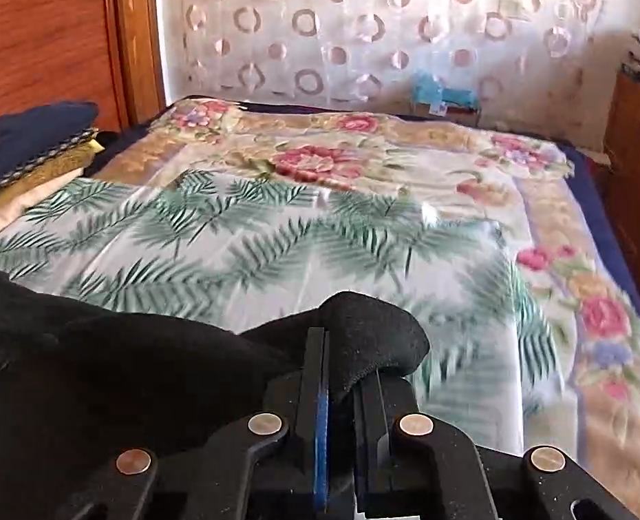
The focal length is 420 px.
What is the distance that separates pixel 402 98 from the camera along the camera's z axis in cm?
195.7

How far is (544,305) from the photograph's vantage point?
0.701 metres

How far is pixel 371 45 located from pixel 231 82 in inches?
31.00

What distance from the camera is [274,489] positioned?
0.072 meters

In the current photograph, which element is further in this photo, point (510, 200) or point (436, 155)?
point (436, 155)

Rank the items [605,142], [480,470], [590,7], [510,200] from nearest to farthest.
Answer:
1. [480,470]
2. [510,200]
3. [590,7]
4. [605,142]

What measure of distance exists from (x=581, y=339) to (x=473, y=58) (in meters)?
1.569

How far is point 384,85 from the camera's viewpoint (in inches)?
76.56

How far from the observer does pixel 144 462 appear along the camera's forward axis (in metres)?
0.074

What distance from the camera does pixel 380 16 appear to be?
1.747 meters

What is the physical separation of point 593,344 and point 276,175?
2.786 feet

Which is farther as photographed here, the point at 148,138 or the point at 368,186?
the point at 148,138

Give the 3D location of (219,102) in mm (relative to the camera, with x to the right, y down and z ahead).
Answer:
(-387, -590, 1514)

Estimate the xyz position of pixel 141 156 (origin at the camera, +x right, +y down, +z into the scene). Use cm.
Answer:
(-54.0, -30.5, 118.3)

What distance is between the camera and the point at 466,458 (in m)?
0.072

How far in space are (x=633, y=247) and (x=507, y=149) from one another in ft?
2.503

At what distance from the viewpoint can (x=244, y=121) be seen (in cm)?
142.2

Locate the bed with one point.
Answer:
(271, 233)
